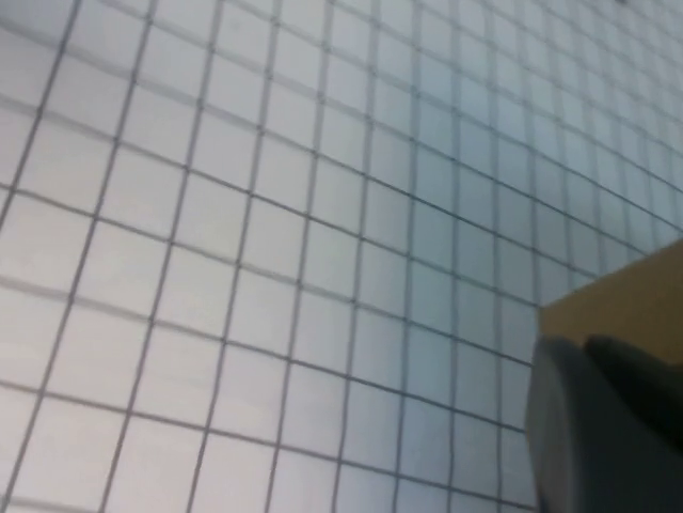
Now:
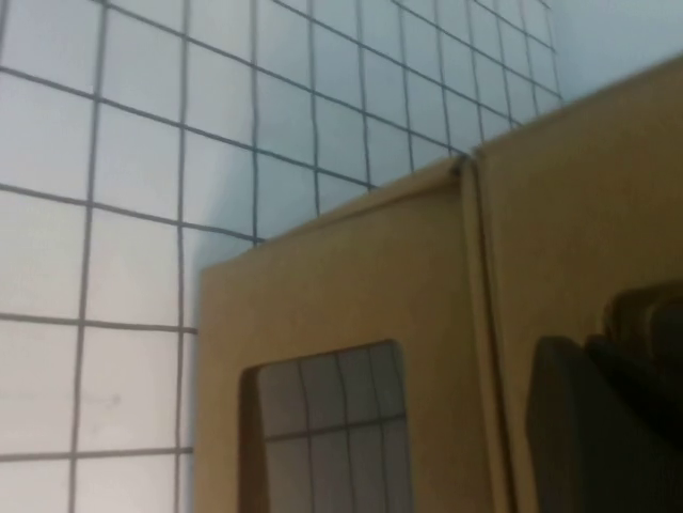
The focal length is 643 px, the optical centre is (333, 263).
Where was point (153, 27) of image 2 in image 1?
[547, 261]
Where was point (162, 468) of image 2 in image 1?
out of view
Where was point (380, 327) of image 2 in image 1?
out of view
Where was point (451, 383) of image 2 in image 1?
out of view
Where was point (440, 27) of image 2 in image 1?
out of view
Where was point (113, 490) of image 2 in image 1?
out of view
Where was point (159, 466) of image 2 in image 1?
out of view
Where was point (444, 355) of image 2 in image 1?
out of view
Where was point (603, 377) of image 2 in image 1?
on the gripper
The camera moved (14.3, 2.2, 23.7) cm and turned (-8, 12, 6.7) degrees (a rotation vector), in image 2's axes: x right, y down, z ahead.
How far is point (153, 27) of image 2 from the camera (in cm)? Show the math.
In image 1: (547, 261)
Lens distortion: small
Without the rotation = (547, 261) rotated by (8, -12, -6.7) degrees = (400, 156)
Disparity in x = 400 - 153 = 247 px
Pixels from centre = 400 - 333 = 67 px
Depth = (focal length · move right - pixels from centre · move ahead) / disparity = (643 · 14.3 - 67 · 23.7) / 247 = (9194.9 - 1587.9) / 247 = 7607 / 247 = 30.8 cm
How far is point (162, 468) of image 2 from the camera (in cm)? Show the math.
In image 1: out of view, so can't triangulate
Depth ≈ 25.6 cm
